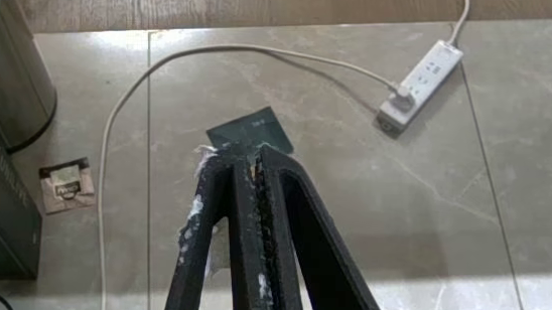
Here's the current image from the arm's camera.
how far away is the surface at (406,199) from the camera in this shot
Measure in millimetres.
1183 mm

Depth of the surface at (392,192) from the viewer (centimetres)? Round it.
119 cm

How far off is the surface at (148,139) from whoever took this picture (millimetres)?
1189 mm

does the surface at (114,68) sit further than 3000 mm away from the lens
No

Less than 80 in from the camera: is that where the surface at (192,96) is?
Yes

